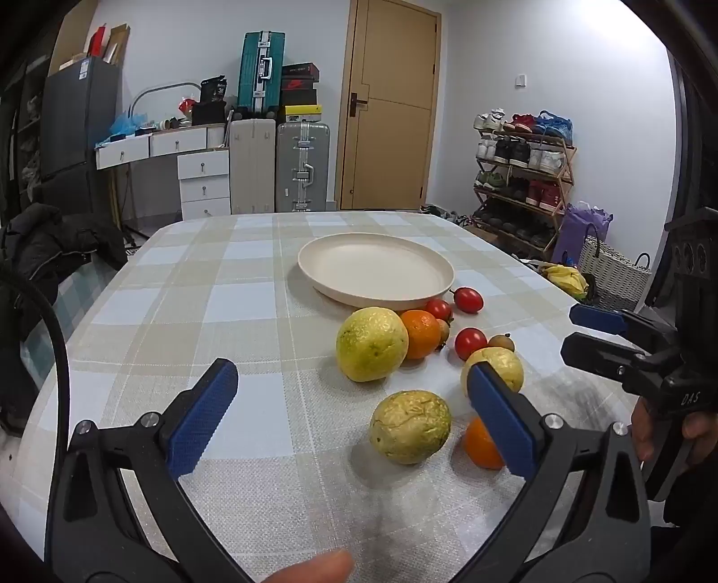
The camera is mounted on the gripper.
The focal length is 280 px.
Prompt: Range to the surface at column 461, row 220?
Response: 244.2 cm from the camera.

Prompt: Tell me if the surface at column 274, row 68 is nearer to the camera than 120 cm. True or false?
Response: false

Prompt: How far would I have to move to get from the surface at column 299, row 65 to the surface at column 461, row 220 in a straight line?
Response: I'd say 206.1 cm.

